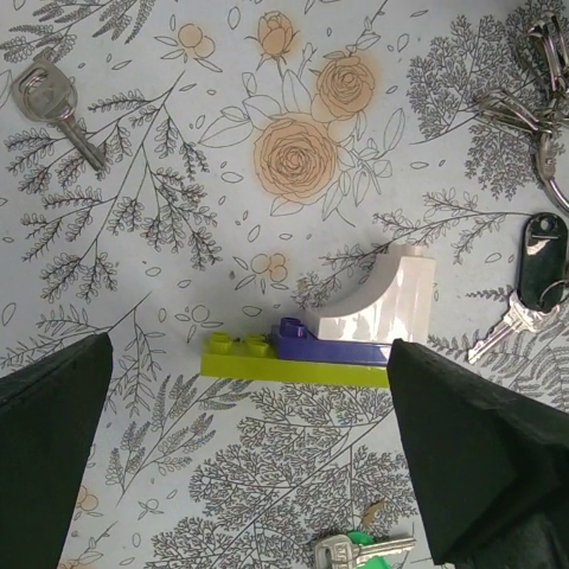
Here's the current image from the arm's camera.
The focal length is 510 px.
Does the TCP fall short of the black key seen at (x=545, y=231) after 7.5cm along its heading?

yep

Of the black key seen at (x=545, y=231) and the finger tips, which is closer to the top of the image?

The black key seen at (x=545, y=231) is nearer the top of the image than the finger tips.

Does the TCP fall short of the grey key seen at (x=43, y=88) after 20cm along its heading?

nope

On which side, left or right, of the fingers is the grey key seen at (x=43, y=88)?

Left, that's it.

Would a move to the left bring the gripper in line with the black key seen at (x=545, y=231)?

nope

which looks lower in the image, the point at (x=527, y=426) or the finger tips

In the image, the point at (x=527, y=426) appears lower than the finger tips.

